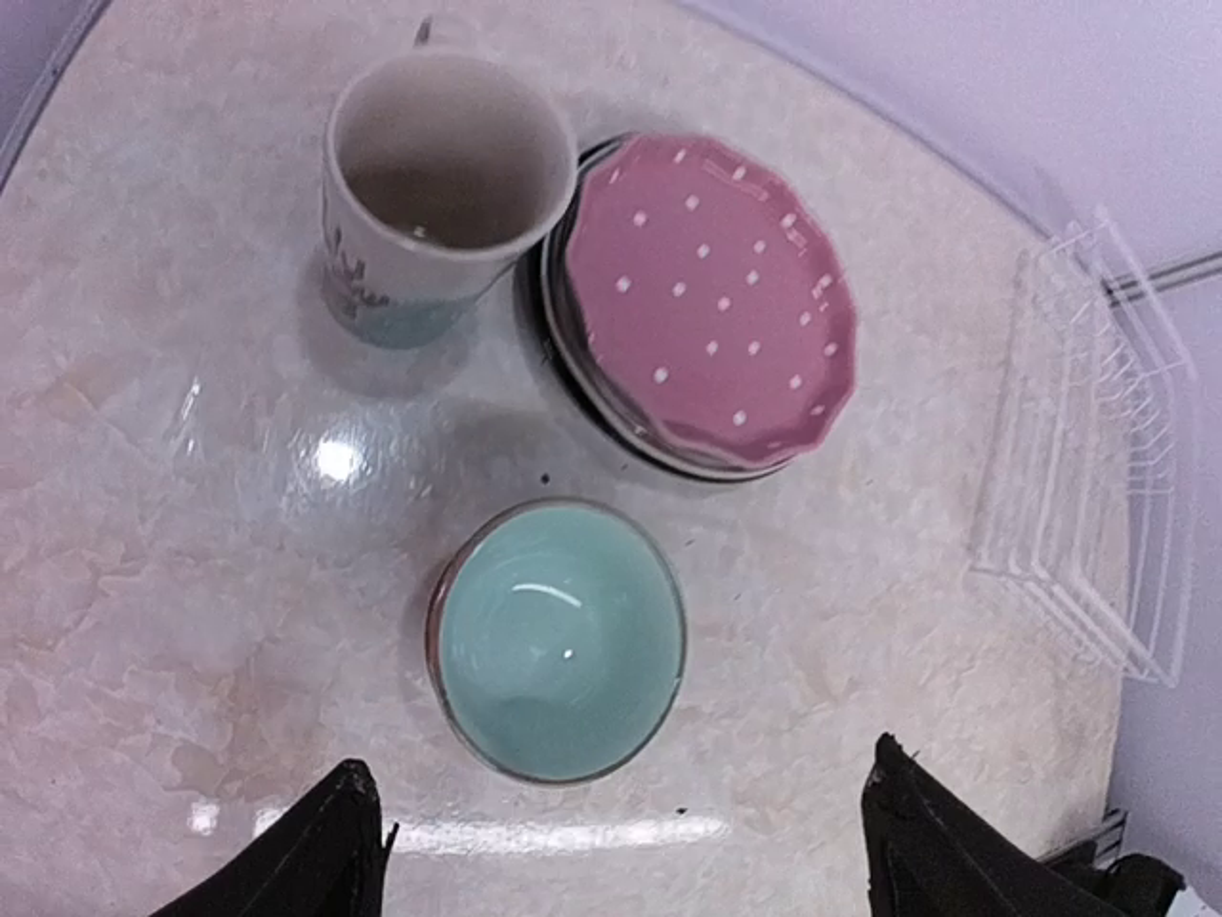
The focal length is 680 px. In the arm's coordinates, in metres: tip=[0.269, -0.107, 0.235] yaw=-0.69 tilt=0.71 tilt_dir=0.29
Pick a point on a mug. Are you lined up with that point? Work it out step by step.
Mug: at (451, 157)
Spot straight below the gripper: (402, 621)
Offset right in the picture ≈ 0.004 m
Offset up in the picture ≈ 0.201 m
Picture right, in the arm's axes = (cos(yaw), sin(yaw)) = (cos(-0.69), sin(-0.69)) = (0.771, -0.637)
Picture up, in the arm's axes = (-sin(yaw), cos(yaw)) = (0.637, 0.771)
Move = offset right × picture right + offset up × picture up = 0.004 × (0.771, -0.637) + 0.201 × (0.637, 0.771) = (0.131, 0.152) m
Target = tip + move = (0.269, -0.107) + (0.131, 0.152) = (0.400, 0.045) m
Length of the move = √(0.131² + 0.152²) = 0.201 m
Lined up (within 0.02 m)? 0.201 ≥ 0.02, so no
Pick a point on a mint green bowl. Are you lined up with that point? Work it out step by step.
Mint green bowl: at (558, 631)
Spot straight below the gripper: (402, 621)
Offset right in the picture ≈ 0.073 m
Offset up in the picture ≈ -0.006 m
Picture right, in the arm's axes = (cos(yaw), sin(yaw)) = (cos(-0.69), sin(-0.69)) = (0.771, -0.637)
Picture up, in the arm's axes = (-sin(yaw), cos(yaw)) = (0.637, 0.771)
Move = offset right × picture right + offset up × picture up = 0.073 × (0.771, -0.637) + (-0.006) × (0.637, 0.771) = (0.052, -0.051) m
Target = tip + move = (0.269, -0.107) + (0.052, -0.051) = (0.321, -0.158) m
Length of the move = √(0.052² + (-0.051)²) = 0.073 m
Lined up (within 0.02 m)? 0.073 ≥ 0.02, so no
